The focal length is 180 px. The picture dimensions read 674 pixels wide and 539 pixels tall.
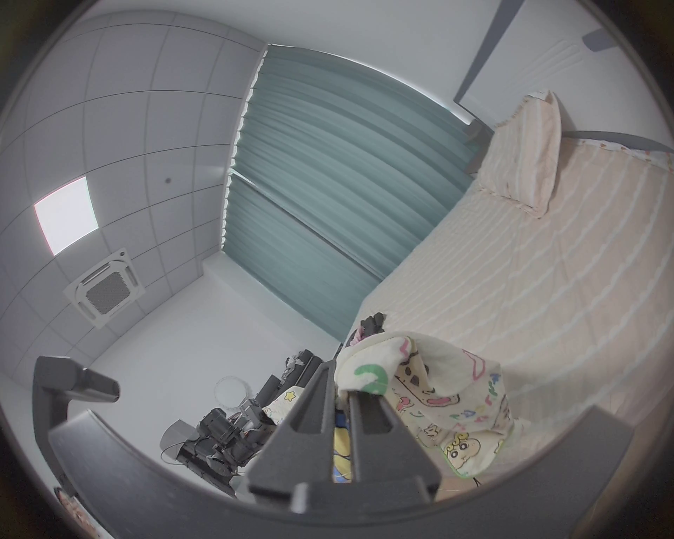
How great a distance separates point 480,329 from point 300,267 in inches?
91.32

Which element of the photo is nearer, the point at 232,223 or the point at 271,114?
the point at 271,114

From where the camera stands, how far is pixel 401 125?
1.26 meters

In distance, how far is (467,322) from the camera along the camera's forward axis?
0.47 metres

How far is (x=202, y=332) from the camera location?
2.40 metres

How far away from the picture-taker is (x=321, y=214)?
198.9 cm

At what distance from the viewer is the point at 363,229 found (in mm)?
1897

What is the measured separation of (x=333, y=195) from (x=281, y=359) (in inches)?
102.62

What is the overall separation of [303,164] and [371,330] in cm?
174.1

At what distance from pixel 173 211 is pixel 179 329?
71.46 inches

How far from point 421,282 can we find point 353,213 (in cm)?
112.7

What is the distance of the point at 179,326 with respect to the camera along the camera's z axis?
7.426 feet

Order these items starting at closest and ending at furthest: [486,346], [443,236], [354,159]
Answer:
[486,346]
[443,236]
[354,159]

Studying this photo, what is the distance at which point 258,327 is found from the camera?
2.93 meters

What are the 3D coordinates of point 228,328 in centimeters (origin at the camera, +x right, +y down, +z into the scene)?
(-179.9, 98.4, 266.0)

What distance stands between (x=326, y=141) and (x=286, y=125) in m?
0.52

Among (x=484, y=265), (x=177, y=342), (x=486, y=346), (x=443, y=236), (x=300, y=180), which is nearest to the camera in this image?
(x=486, y=346)

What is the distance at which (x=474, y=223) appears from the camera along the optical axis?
0.77 metres

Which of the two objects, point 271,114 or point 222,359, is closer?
point 271,114

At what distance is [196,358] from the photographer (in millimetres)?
2122

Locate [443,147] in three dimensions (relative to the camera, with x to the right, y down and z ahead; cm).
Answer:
(92.0, -104.9, 123.2)

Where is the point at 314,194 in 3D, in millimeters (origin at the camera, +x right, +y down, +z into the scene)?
(-240, -820, 1891)

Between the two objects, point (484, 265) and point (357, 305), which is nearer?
point (484, 265)
